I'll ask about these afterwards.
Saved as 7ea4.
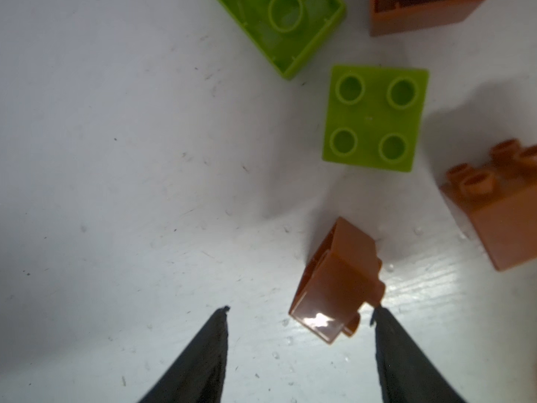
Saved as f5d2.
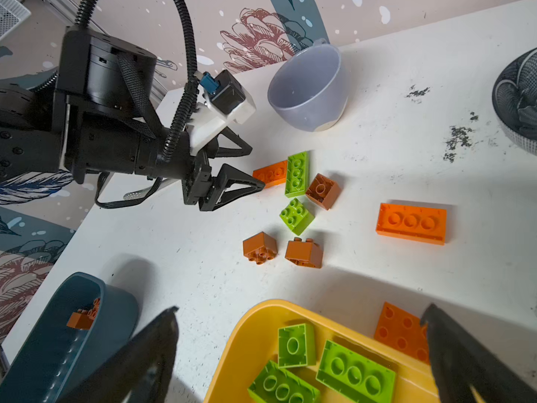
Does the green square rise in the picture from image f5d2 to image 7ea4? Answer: yes
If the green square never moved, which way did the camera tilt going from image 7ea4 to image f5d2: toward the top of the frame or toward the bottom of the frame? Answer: toward the top of the frame
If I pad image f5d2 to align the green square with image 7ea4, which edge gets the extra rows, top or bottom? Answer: bottom
